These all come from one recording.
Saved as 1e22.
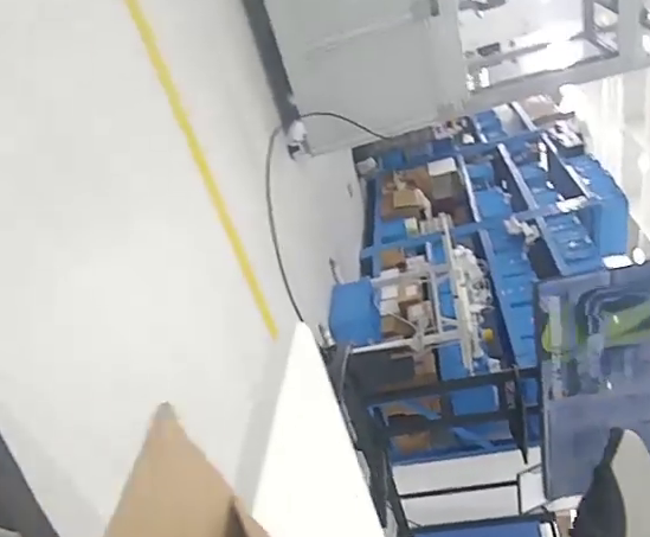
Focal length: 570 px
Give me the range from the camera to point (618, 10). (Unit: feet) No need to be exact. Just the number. 10
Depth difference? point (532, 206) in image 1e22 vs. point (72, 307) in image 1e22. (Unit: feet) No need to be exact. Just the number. 12
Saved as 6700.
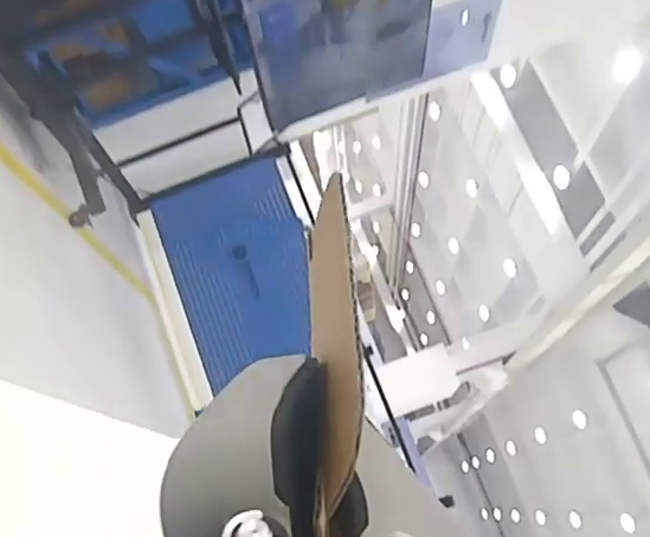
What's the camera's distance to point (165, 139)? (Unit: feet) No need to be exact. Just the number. 12
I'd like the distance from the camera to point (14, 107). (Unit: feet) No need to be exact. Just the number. 9
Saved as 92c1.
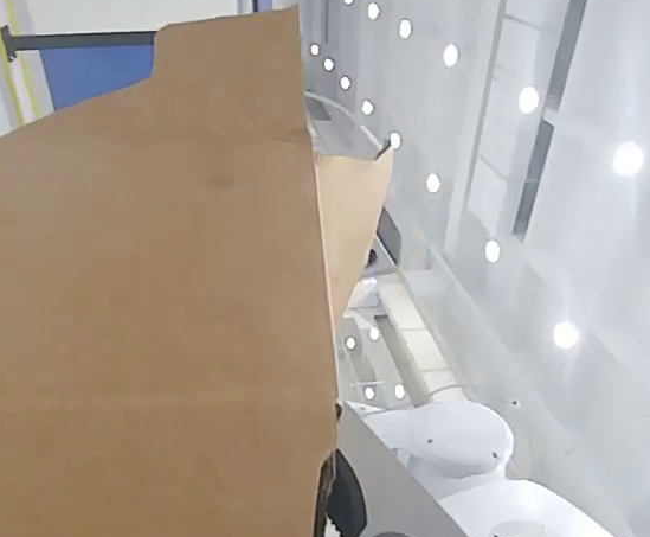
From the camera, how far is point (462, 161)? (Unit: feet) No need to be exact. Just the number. 23
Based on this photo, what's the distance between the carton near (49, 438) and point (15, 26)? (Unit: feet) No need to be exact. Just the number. 11
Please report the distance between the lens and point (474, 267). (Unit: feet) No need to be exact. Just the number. 23
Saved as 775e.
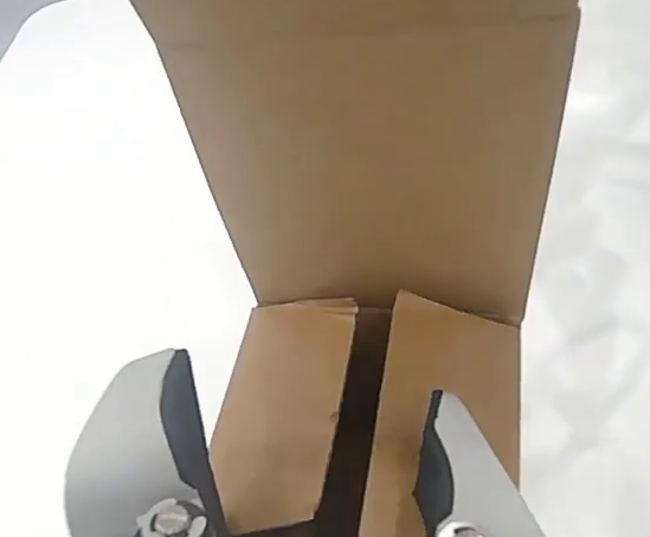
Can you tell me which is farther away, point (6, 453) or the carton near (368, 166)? point (6, 453)
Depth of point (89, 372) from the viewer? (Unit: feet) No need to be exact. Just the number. 1
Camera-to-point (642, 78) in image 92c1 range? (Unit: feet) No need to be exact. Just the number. 16
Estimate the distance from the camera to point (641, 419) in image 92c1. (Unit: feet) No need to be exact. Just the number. 15
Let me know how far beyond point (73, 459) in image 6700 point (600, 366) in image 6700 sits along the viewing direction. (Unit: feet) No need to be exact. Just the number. 18
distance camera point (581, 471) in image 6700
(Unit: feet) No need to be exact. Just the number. 22
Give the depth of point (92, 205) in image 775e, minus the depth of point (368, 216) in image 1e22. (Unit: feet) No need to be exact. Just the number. -18
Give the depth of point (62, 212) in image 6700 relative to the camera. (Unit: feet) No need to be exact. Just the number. 9
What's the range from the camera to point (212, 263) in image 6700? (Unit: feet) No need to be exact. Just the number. 13
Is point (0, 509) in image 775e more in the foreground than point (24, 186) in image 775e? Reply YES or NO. YES.
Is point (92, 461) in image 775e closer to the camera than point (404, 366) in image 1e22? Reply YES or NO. YES.
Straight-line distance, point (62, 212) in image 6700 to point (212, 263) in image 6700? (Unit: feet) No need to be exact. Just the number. 5
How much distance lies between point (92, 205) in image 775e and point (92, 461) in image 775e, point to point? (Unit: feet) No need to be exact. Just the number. 1
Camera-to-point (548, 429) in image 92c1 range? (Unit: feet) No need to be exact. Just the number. 18
